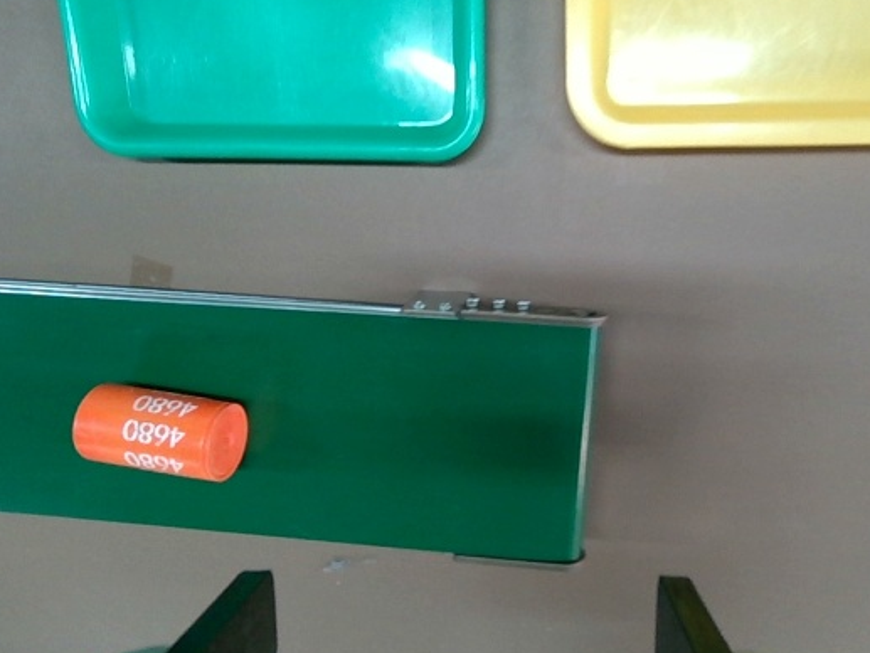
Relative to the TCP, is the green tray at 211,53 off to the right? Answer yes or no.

no

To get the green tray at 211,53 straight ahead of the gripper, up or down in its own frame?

The gripper should go up.

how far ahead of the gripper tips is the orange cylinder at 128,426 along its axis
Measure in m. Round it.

0.20m ahead.

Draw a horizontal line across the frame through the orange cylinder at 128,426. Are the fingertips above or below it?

In the frame, the fingertips are below the orange cylinder at 128,426.

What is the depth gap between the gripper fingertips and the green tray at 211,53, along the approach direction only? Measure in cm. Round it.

About 27cm, forward only.

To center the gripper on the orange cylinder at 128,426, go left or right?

Left, that's it.

